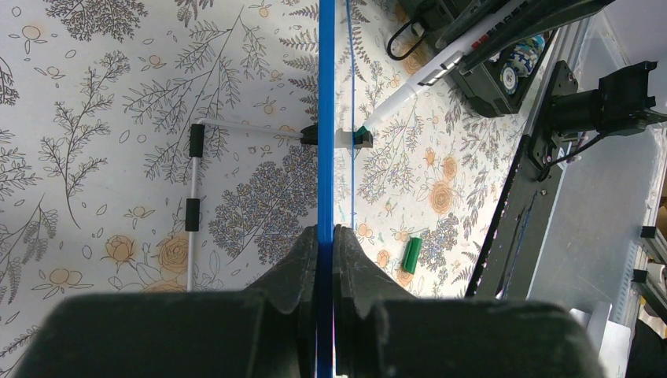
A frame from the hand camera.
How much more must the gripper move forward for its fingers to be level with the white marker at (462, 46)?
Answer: 2.8in.
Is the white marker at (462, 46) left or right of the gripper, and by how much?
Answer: Right: 2.4in.
